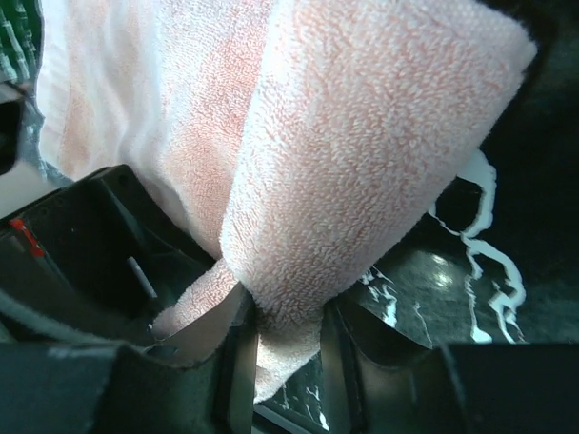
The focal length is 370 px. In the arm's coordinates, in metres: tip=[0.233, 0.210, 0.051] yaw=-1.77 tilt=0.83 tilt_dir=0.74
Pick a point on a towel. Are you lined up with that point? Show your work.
Towel: pixel (294, 130)
Going straight down, the gripper lands at: (346, 246)
Error right in the picture ≈ 0.022 m (measured in the arm's xy plane; from this camera angle, the point appears left of the landing spot)
Error up in the picture ≈ 0.063 m
Picture right, in the arm's axes = (cos(yaw), sin(yaw)) = (cos(-1.77), sin(-1.77)) = (-0.198, -0.980)
Picture up, in the arm's axes = (-sin(yaw), cos(yaw)) = (0.980, -0.198)
Move = error right × picture right + error up × picture up = 0.022 × (-0.198, -0.980) + 0.063 × (0.980, -0.198) = (0.057, -0.034) m
New position = tip + move = (0.233, 0.210) + (0.057, -0.034) = (0.290, 0.176) m
Length of the move = √(0.057² + (-0.034)²) = 0.066 m
Lined up (within 0.02 m)? 0.066 ≥ 0.02, so no
